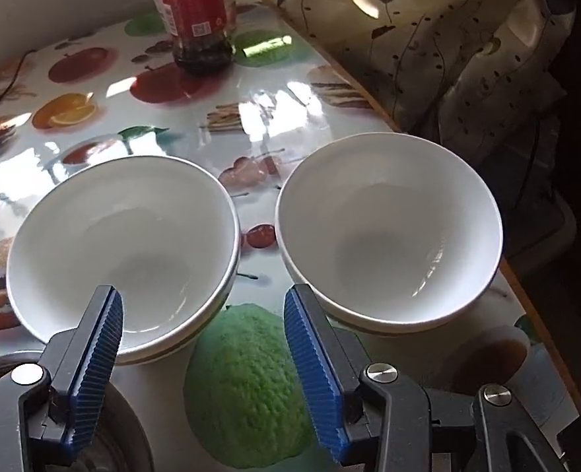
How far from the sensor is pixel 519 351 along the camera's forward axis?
0.198 m

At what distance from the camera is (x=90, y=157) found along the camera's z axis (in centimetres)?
30.6

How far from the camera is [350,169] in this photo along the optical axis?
0.701ft

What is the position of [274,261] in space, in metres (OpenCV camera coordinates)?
(-0.009, 0.015, 0.242)

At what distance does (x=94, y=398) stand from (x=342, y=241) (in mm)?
166

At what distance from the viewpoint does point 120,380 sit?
0.646 ft

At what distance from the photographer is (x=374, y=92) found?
1.654 ft

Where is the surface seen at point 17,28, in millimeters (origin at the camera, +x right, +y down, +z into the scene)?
(-396, -308, 444)

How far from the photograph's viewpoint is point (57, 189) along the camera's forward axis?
18.3 cm

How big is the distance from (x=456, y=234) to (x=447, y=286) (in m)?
0.029

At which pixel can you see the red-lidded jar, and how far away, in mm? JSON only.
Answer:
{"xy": [197, 4], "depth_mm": 317}

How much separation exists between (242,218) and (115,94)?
0.220 meters

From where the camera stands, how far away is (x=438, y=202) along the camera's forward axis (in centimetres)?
20.8

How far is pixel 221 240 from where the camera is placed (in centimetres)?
17.6

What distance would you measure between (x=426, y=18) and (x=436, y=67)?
0.062 metres

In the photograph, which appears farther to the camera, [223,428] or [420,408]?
[223,428]

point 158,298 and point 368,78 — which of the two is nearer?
point 158,298

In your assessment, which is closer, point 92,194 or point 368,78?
point 92,194
